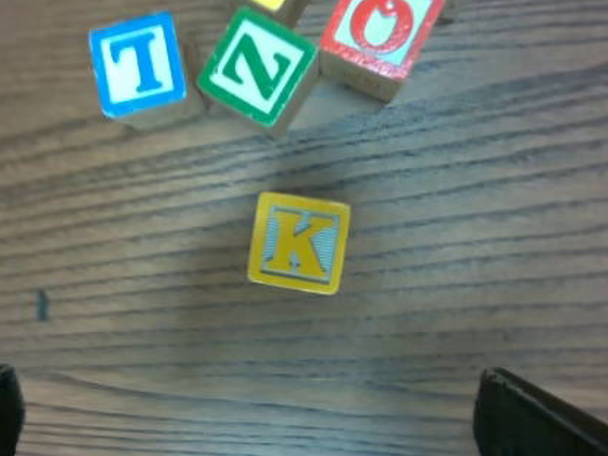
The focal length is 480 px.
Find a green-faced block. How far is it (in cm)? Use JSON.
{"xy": [257, 76], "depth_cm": 15.2}
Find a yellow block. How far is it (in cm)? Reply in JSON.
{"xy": [300, 227], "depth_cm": 15.2}
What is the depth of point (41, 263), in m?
0.201
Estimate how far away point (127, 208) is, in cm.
19.3
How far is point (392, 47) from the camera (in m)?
0.145
